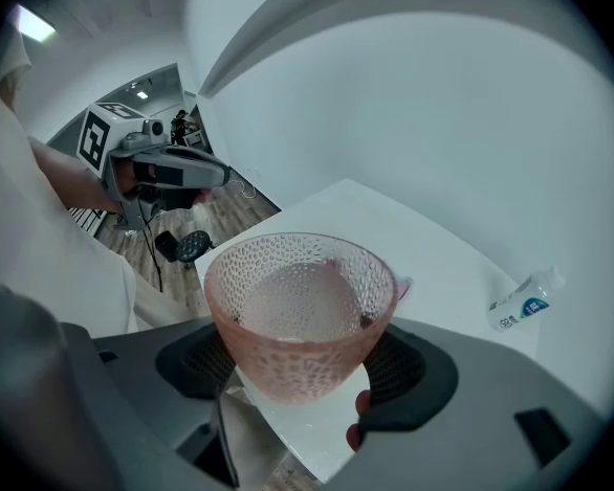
**Question:** depth from camera for the point at (x=233, y=169)
**Answer:** Approx. 2.74 meters.

**Question:** From this vantage point, how far off is the point at (x=255, y=221)?
**Answer:** Approx. 1.69 meters.

**Question:** I'd like the distance from the camera to the point at (x=219, y=113).
**Answer:** Approx. 1.73 meters.

